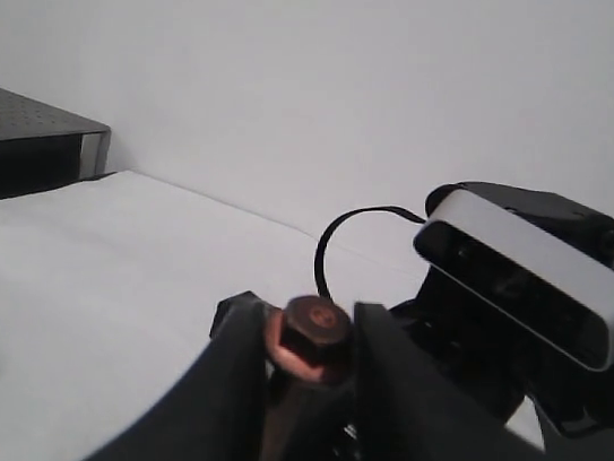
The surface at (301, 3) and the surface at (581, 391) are 635 millimetres apart.
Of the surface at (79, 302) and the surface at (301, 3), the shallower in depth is the surface at (79, 302).
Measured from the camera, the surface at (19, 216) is 603 millimetres away.
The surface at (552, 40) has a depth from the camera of 678 millimetres.
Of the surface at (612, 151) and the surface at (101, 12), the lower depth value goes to the surface at (612, 151).
